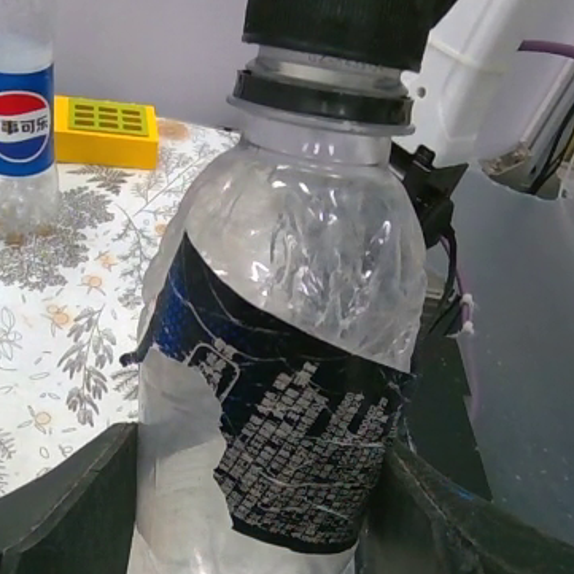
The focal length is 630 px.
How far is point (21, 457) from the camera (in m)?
0.38
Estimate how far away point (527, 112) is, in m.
0.74
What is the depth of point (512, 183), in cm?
76.4
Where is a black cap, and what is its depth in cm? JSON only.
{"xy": [374, 21], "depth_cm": 9.1}
